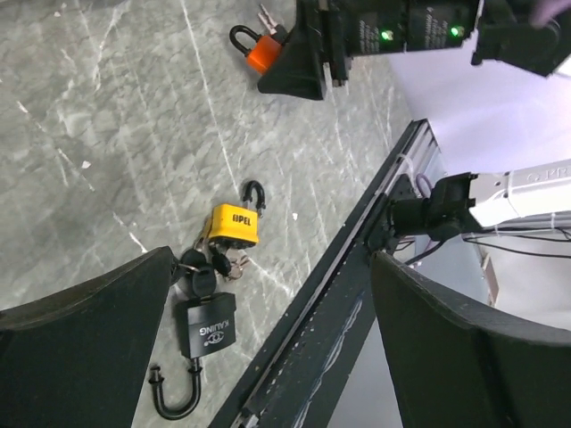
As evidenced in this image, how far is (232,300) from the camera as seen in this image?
33.8 cm

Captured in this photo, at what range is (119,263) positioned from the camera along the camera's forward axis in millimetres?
292

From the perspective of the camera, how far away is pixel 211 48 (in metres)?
0.38

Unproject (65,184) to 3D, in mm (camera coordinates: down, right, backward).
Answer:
(-25, -170, -269)

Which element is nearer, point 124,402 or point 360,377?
point 124,402

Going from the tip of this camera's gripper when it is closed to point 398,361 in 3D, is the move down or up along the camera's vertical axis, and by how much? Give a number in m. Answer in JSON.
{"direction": "down", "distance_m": 0.029}

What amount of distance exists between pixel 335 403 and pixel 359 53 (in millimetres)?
426

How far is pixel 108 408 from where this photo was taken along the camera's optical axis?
0.318ft

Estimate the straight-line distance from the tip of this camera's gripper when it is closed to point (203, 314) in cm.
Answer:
18.9

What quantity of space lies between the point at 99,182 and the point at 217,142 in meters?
0.13

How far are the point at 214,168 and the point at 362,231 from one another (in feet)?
0.92

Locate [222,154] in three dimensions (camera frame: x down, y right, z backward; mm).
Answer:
(-66, -67, -377)

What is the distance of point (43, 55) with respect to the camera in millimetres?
267

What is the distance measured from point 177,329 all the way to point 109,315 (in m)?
0.24

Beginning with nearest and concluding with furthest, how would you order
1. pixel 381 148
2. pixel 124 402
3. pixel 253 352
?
pixel 124 402 → pixel 253 352 → pixel 381 148

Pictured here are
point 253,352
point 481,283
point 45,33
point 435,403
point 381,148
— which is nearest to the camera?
point 435,403

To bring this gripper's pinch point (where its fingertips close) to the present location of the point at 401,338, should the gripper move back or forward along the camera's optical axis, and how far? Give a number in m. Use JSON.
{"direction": "back", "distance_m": 0.041}

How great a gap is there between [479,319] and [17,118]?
1.016ft

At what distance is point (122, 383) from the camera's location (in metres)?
0.10

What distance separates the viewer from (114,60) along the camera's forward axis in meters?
0.30

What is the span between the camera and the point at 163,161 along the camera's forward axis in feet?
1.08

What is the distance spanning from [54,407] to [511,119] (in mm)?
818

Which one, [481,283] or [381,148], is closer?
[381,148]

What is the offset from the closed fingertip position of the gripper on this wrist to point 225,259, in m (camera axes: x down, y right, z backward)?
(0.024, -0.051, -0.185)

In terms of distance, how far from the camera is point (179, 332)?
313 mm

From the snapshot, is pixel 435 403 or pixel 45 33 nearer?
pixel 435 403

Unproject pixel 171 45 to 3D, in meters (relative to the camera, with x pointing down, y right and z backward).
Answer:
(-0.171, -0.112, -0.346)
